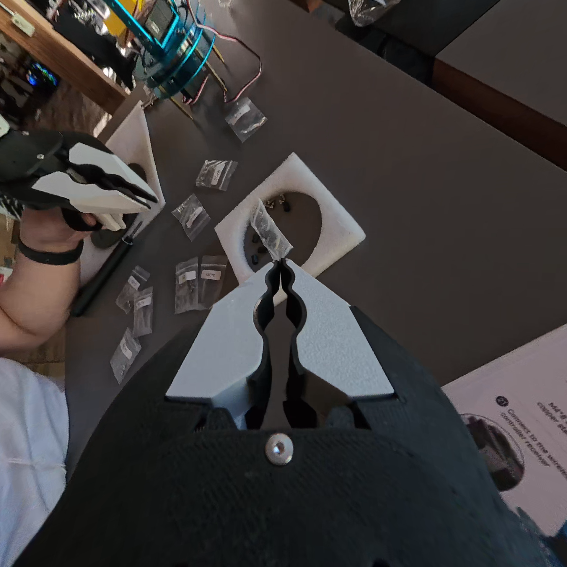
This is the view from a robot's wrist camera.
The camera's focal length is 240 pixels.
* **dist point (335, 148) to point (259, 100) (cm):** 15
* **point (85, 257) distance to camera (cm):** 43
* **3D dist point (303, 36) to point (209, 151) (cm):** 18
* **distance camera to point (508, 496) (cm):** 12
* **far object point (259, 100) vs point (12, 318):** point (12, 318)
